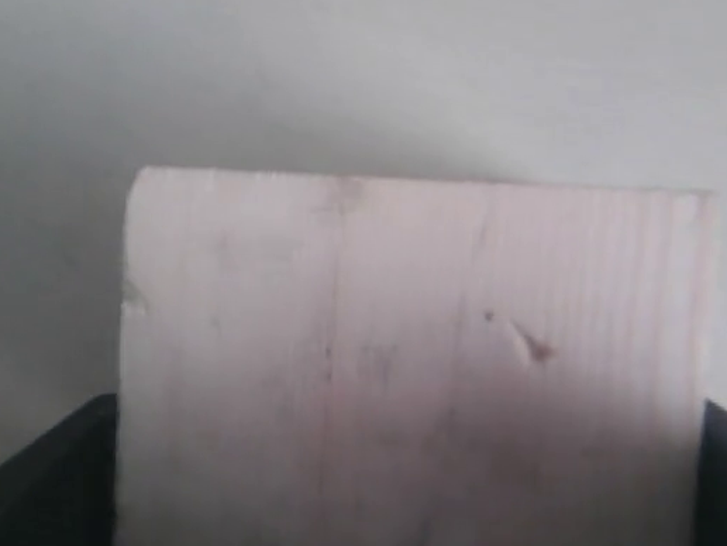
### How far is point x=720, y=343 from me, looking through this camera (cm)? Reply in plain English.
The distance between the lens and point x=720, y=343 is 16.8 cm.

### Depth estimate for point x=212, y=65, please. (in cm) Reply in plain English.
Relative to the camera, point x=212, y=65 sits at a depth of 16.8 cm.

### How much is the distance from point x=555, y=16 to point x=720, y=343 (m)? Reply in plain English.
Taking depth into account, point x=555, y=16 and point x=720, y=343 are 0.088 m apart.

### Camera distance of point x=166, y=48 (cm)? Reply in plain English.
The camera sees point x=166, y=48 at a depth of 16.8 cm.

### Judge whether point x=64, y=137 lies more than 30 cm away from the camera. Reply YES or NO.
NO

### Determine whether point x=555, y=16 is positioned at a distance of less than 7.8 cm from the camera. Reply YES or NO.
NO

